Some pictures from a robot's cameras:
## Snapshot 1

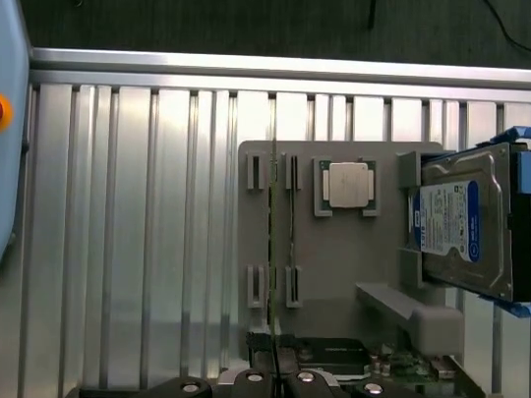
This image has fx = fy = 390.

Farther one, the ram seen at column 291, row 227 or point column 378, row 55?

point column 378, row 55

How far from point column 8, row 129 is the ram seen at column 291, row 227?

27.4 cm

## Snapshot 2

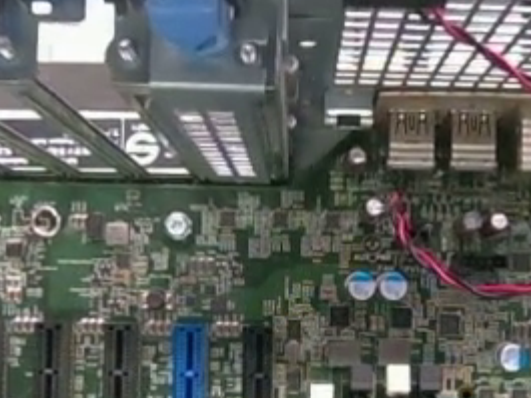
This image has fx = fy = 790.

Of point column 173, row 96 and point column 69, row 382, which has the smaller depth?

point column 173, row 96

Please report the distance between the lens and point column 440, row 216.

24.1 cm

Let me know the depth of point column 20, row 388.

24.0 cm

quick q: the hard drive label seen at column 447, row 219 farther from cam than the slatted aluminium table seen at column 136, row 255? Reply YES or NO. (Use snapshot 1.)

NO

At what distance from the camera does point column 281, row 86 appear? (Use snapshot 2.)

15.1 cm

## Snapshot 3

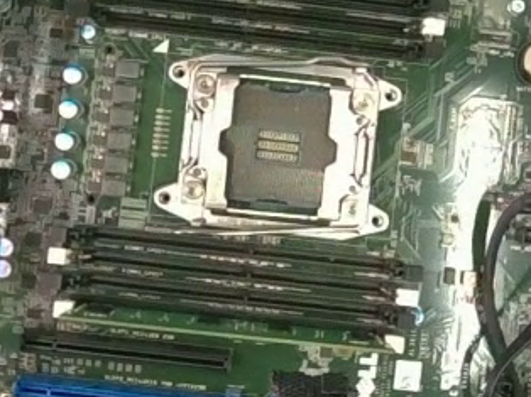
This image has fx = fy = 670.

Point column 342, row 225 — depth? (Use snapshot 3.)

29.5 cm

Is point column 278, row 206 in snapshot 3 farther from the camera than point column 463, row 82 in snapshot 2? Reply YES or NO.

YES

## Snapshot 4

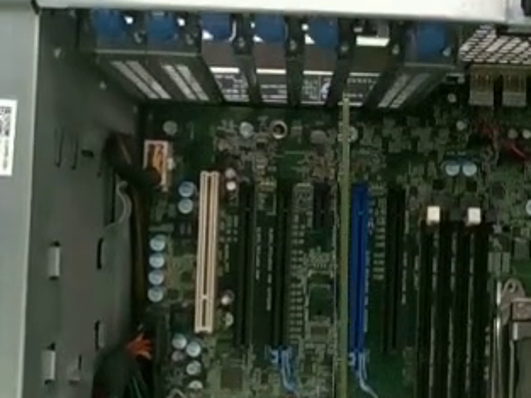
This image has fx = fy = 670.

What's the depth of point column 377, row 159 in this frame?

37.4 cm

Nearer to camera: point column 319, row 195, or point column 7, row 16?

point column 7, row 16

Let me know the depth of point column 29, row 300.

23.4 cm

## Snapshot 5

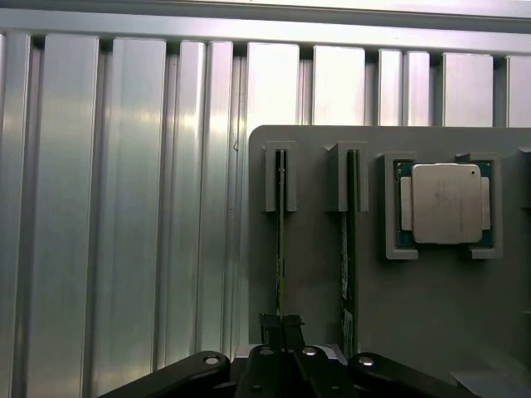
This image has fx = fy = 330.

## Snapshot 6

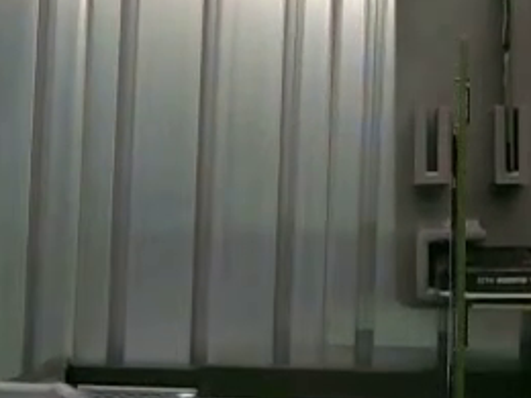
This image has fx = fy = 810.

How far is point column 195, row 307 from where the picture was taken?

40.0 cm

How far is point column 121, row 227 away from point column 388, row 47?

15.5 cm

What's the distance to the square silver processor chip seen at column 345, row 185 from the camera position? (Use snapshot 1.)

37.6 cm

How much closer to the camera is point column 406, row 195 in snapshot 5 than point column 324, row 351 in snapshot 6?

21.6 cm

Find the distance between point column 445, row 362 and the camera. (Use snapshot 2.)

23.6 cm

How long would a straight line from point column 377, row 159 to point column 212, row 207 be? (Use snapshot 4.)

9.6 cm

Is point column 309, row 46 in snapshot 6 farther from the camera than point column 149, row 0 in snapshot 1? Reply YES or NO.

NO

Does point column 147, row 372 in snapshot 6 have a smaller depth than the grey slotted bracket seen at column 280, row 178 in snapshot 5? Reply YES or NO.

NO

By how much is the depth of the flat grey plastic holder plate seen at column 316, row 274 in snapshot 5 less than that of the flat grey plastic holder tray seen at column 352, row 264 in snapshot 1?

20.4 cm

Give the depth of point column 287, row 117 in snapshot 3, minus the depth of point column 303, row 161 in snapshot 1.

-9.3 cm

